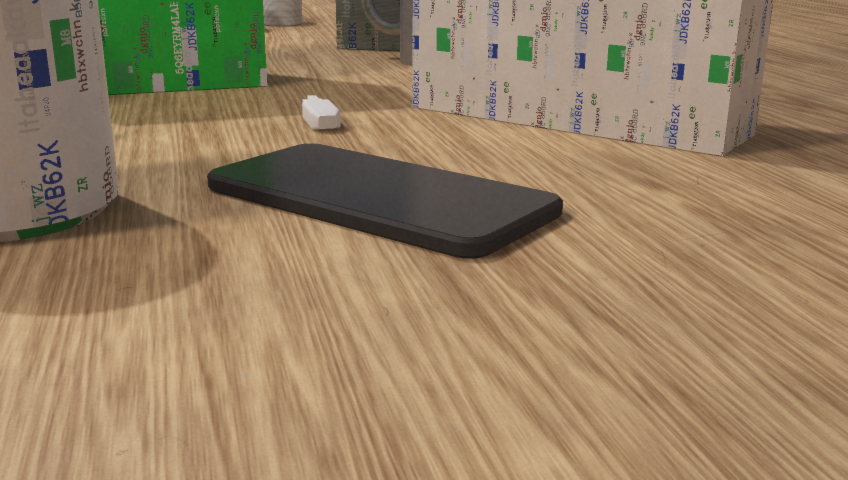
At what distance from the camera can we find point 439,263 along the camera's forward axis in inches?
13.29

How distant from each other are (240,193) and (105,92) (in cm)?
6.9

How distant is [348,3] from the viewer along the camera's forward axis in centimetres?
79.2

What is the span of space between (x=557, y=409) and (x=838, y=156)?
1.027 ft

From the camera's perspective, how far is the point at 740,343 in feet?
0.914

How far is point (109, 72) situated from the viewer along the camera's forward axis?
610 millimetres

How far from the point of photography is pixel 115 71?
0.611m

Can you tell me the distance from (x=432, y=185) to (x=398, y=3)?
0.423 meters

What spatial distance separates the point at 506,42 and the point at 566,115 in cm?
5.5

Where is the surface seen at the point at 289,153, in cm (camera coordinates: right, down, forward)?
(-6.5, -4.2, 44.8)

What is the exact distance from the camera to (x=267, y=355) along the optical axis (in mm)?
269

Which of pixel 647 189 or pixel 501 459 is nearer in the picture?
pixel 501 459

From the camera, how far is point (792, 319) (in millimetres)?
295

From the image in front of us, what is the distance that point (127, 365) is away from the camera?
263mm

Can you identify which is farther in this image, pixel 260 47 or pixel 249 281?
pixel 260 47

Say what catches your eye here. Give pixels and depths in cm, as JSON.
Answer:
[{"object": "plug", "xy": [321, 114], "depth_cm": 52.0}]

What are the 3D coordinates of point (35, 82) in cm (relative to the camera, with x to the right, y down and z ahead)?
(-14.2, -5.8, 33.9)

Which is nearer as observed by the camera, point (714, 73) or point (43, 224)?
point (43, 224)
